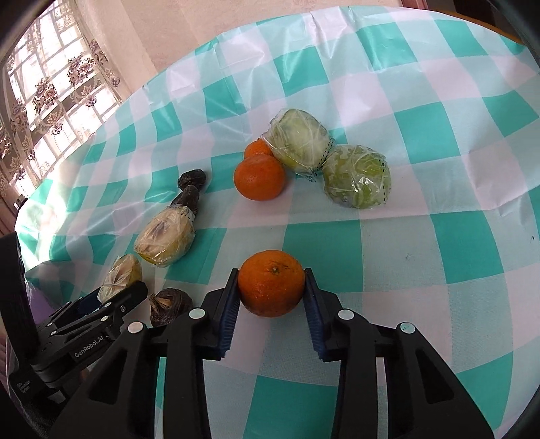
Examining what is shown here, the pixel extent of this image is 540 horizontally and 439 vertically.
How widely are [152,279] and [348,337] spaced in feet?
0.629

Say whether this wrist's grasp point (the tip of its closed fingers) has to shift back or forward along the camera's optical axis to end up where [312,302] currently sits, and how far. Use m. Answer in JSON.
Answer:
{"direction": "back", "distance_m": 0.041}

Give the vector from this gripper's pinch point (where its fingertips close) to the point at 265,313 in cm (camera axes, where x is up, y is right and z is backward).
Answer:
(-1.0, -0.5, 2.8)

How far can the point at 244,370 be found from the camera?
104 mm

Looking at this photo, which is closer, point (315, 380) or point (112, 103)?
point (315, 380)

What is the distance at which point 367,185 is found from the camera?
13.8 cm

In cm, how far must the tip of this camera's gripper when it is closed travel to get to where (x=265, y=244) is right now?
3.8

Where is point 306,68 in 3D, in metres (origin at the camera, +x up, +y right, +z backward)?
(0.181, 0.041, -0.191)

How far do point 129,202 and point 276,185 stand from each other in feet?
0.792

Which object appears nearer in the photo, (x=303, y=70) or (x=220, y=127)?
(x=303, y=70)

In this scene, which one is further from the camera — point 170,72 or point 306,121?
point 170,72

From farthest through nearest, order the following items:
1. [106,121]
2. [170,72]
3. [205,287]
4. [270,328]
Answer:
[106,121] → [170,72] → [205,287] → [270,328]

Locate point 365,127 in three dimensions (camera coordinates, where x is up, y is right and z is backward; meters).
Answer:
(0.097, 0.095, -0.180)

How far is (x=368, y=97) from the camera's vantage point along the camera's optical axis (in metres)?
0.172

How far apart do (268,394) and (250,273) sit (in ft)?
0.246

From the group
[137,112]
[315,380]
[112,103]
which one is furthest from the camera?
[112,103]

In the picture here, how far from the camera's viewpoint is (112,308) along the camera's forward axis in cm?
11.6

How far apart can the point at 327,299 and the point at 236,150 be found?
21.8 cm

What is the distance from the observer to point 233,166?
24.5cm

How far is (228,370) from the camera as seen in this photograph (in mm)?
106

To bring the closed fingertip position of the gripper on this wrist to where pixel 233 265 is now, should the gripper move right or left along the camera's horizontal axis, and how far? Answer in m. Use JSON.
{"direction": "left", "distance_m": 0.031}

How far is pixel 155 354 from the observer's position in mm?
61

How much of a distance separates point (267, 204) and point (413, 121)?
16.8 cm

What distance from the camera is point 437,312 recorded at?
3.29 inches

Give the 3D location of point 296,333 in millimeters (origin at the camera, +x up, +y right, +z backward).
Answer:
(-65, 14, -111)

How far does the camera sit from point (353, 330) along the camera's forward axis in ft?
0.215

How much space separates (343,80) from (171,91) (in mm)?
242
